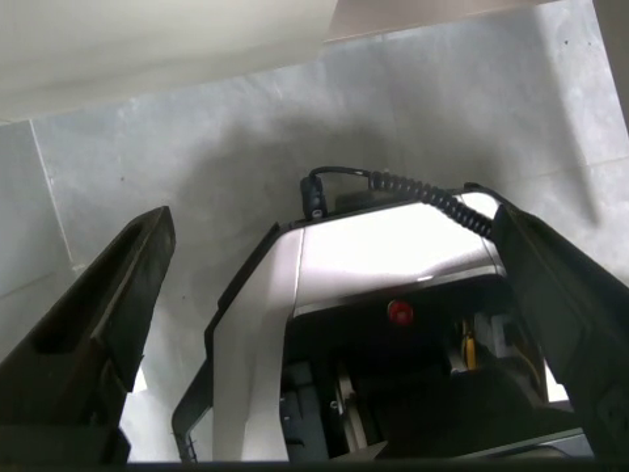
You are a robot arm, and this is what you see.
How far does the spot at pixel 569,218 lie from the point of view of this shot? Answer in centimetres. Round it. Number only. 72
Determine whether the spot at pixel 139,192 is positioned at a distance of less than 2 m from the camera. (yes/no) yes
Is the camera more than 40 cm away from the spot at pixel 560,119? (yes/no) yes
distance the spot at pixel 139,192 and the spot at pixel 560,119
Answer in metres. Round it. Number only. 0.68
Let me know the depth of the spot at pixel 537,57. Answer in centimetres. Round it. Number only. 67
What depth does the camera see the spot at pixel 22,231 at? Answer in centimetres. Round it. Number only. 59
